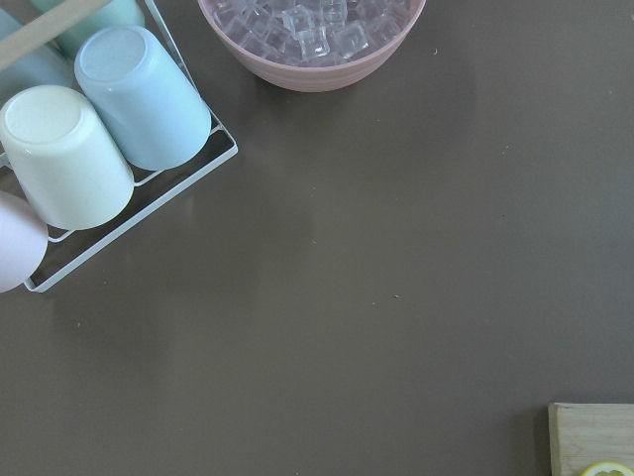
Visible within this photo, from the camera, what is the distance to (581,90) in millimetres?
463

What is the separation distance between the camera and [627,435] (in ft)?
1.23

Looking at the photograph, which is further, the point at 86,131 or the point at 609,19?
the point at 609,19

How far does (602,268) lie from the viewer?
0.43 meters

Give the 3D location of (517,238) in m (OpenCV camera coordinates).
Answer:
(0.187, -0.002, 0.431)

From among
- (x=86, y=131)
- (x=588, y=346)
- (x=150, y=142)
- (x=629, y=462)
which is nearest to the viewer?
(x=86, y=131)

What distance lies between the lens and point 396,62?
467mm

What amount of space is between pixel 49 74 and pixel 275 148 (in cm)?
19.6

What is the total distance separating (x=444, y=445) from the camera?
39.4 cm

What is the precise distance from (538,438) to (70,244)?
1.479 feet

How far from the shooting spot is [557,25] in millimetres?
478

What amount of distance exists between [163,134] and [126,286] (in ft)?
0.54

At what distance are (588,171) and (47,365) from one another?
0.53 meters

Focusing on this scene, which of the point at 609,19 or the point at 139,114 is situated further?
the point at 609,19

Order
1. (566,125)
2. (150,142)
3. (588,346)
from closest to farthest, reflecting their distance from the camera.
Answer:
(150,142) → (588,346) → (566,125)

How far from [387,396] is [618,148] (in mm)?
329

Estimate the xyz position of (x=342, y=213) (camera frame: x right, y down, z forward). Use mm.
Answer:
(23, -25, 435)

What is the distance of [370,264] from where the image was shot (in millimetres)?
425

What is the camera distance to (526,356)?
0.41m

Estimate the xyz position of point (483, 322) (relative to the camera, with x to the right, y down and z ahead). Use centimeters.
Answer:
(15.0, 7.4, 41.5)

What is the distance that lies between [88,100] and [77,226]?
3.61 inches

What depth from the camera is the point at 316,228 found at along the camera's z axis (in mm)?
432

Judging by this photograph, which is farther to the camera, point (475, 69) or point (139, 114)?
point (475, 69)
